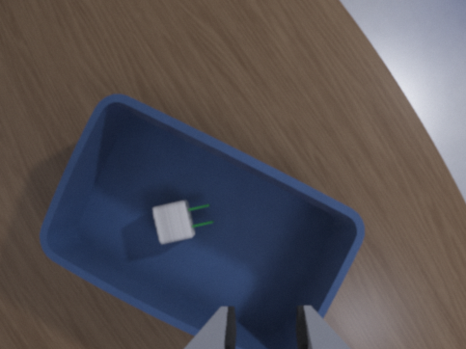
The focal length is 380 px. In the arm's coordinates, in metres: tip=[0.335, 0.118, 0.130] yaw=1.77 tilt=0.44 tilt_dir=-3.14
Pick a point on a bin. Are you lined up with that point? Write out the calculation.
Bin: at (224, 258)
Where the gripper would land: (247, 253)
Offset right in the image: about -0.018 m
Offset up in the image: about -0.003 m
Image right, in the arm's axes = (cos(yaw), sin(yaw)) = (cos(1.77), sin(1.77)) = (-0.198, 0.980)
Image up, in the arm's axes = (-sin(yaw), cos(yaw)) = (-0.980, -0.198)
Move = offset right * image right + offset up * image up = -0.018 * (-0.198, 0.980) + (-0.003) * (-0.980, -0.198) = (0.007, -0.017) m
Target = tip + move = (0.335, 0.118) + (0.007, -0.017) = (0.342, 0.101) m
Length of the move = sqrt(0.007^2 + (-0.017)^2) = 0.018 m
Lined up (within 0.02 m)? 0.018 < 0.02, so yes
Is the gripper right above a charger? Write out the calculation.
Charger: at (175, 222)
Where the gripper would land: (247, 253)
Offset right in the image: about -0.053 m
Offset up in the image: about 0.028 m
Image right, in the arm's axes = (cos(yaw), sin(yaw)) = (cos(1.77), sin(1.77)) = (-0.198, 0.980)
Image up, in the arm's axes = (-sin(yaw), cos(yaw)) = (-0.980, -0.198)
Move = offset right * image right + offset up * image up = -0.053 * (-0.198, 0.980) + 0.028 * (-0.980, -0.198) = (-0.017, -0.057) m
Target = tip + move = (0.335, 0.118) + (-0.017, -0.057) = (0.318, 0.061) m
Length of the move = sqrt((-0.017)^2 + (-0.057)^2) = 0.059 m
Lined up (within 0.02 m)? 0.059 >= 0.02, so no
